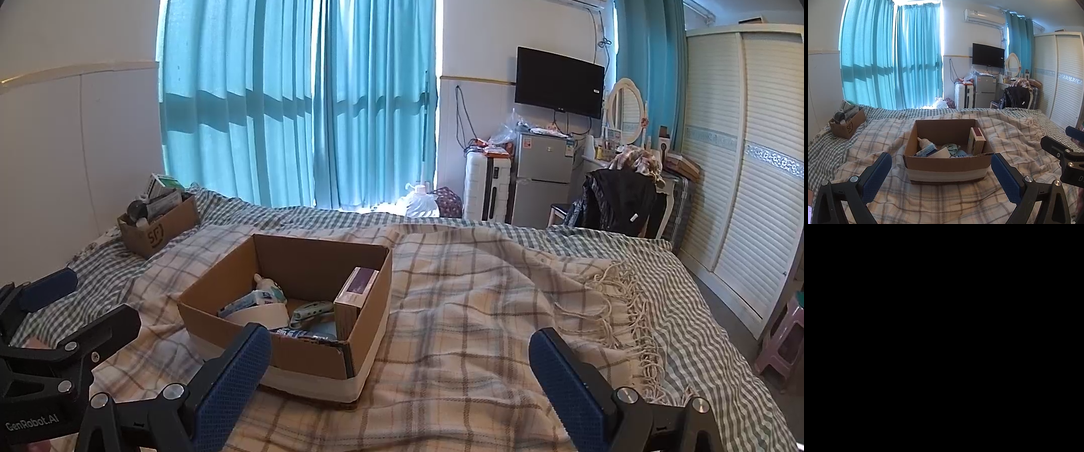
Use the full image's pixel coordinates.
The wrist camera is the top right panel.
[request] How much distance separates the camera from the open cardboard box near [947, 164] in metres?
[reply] 0.25
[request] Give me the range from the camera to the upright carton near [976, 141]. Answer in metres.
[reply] 0.31
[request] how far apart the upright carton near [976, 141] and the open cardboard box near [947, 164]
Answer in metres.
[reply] 0.11
